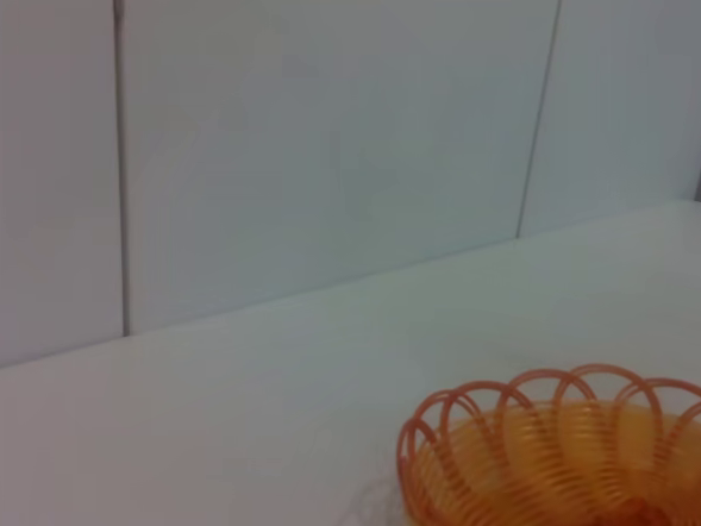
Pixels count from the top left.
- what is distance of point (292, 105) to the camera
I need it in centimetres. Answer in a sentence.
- The camera is separated from point (292, 105) by 45.5cm.
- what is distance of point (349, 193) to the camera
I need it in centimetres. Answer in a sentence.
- The camera is separated from point (349, 193) by 51.3cm.
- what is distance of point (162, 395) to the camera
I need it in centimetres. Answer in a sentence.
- The camera is separated from point (162, 395) by 37.9cm.
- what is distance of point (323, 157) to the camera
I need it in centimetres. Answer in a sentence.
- The camera is separated from point (323, 157) by 48.6cm.
